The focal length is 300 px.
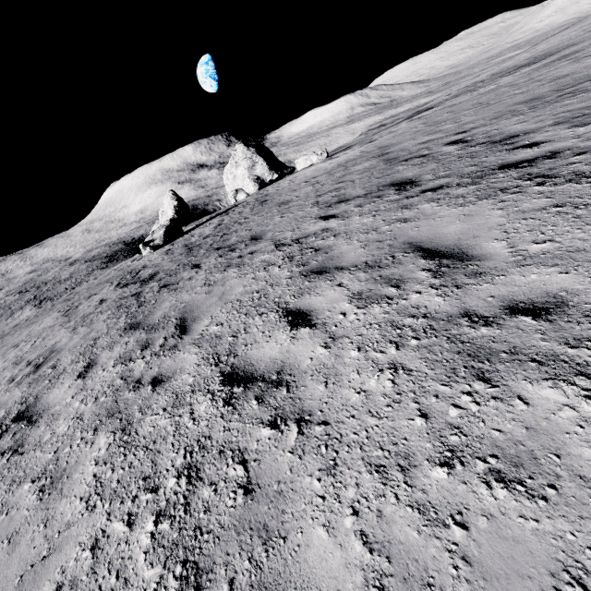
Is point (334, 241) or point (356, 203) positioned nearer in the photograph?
point (334, 241)

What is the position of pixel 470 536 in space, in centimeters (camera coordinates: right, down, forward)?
(86, 118, 145)

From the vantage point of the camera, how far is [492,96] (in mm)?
12617

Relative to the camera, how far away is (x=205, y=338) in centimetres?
432

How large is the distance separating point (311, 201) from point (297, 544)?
926cm

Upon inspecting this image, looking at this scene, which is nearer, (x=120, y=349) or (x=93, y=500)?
(x=93, y=500)

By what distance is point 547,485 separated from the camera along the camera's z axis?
149cm

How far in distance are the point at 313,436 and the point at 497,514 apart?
1.17 meters

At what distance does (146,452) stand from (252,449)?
1.23 m

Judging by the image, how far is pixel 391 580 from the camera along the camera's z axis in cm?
143

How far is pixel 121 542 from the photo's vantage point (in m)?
2.18

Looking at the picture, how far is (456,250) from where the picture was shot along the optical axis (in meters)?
3.57

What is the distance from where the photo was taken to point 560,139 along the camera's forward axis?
17.3ft

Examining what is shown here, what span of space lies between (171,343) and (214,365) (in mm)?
1401

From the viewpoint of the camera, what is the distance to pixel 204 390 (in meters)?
3.30

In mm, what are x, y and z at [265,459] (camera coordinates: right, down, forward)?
(-229, 1252, 2258)

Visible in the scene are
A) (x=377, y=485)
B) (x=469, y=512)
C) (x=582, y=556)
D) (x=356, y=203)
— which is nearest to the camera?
(x=582, y=556)

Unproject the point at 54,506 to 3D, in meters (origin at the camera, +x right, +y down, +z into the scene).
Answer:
(-2.25, 1.97, 2.76)

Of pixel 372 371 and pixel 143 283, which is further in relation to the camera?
pixel 143 283

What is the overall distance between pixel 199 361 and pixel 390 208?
14.9 feet

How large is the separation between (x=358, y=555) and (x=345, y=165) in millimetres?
14389

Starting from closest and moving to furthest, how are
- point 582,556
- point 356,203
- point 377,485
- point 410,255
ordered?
point 582,556 < point 377,485 < point 410,255 < point 356,203

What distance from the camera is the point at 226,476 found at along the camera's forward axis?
7.47 feet
